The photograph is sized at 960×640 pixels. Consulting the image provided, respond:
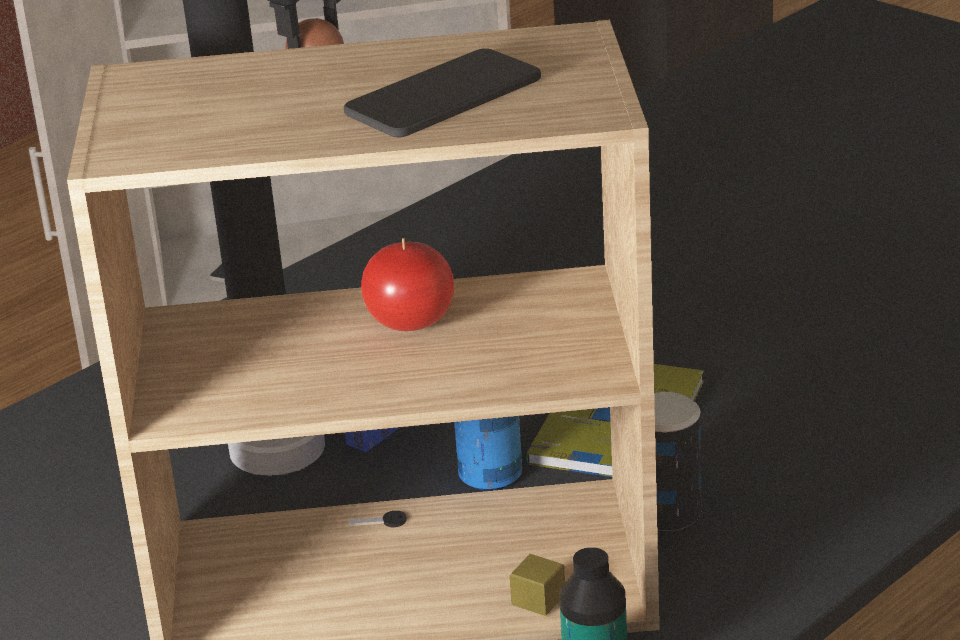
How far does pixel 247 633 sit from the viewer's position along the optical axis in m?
1.866

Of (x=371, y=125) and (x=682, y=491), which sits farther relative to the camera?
(x=682, y=491)

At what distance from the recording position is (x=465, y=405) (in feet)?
5.657

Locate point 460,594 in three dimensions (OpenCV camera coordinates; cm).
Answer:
(-1.8, 25.2, 189.6)

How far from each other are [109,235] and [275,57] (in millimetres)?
213

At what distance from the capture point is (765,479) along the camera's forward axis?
2044 mm

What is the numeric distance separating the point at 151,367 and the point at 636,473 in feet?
1.429

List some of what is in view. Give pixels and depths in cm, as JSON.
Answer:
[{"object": "block", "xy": [537, 584], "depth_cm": 184.6}, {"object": "can", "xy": [677, 461], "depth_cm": 193.4}]

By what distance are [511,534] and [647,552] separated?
200 mm

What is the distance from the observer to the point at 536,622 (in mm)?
1854

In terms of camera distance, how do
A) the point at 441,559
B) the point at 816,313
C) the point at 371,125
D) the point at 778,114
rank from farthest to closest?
1. the point at 778,114
2. the point at 816,313
3. the point at 441,559
4. the point at 371,125

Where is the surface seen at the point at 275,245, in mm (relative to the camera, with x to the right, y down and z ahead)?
(-198, -72, 2004)

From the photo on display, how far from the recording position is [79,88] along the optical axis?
3269 millimetres

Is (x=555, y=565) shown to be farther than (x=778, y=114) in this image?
No

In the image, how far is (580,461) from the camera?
2067 millimetres

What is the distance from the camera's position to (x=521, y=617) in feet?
6.108

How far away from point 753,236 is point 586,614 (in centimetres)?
85.1

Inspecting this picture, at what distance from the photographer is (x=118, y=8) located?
11.128ft
